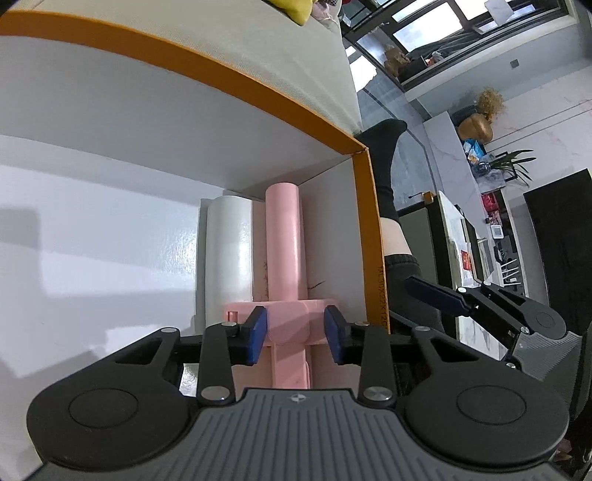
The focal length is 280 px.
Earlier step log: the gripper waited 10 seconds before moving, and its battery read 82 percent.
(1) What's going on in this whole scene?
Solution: A black gripper is positioned over a pink handled object in the corner of an open box with a white interior, next to a white roll. The box rests near a pale fabric surface, and a room with a large window, a potted plant and a dark screen is visible behind it. Part of another gripper-like device appears on the right.
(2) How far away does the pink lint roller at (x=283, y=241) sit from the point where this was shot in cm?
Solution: 17.5
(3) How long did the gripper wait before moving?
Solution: 10 seconds
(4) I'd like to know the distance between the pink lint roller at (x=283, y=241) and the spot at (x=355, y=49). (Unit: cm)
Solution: 252.6
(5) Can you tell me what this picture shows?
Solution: A black gripper with blue-tipped fingers is reaching into an open box that holds a pink handled object and a white roll.
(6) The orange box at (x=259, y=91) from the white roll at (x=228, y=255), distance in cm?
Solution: 10.6
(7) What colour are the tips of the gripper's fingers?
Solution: Blue
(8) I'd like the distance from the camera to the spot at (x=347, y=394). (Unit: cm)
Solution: 6.1
